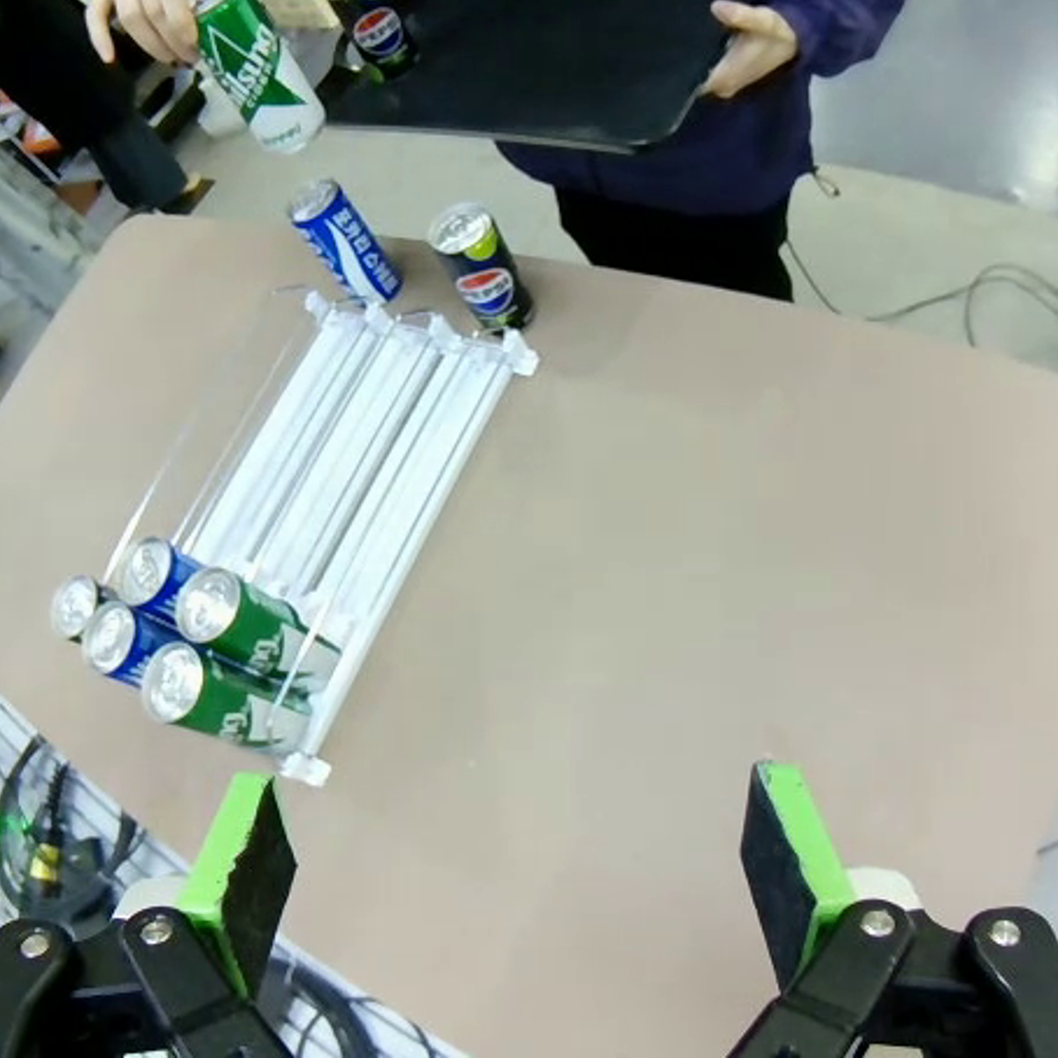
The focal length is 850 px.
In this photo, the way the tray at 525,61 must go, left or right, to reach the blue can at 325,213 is left.
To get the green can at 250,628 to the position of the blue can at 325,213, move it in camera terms 8 mm right, 325 mm up and 141 mm forward.
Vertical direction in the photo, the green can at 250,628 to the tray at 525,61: up.
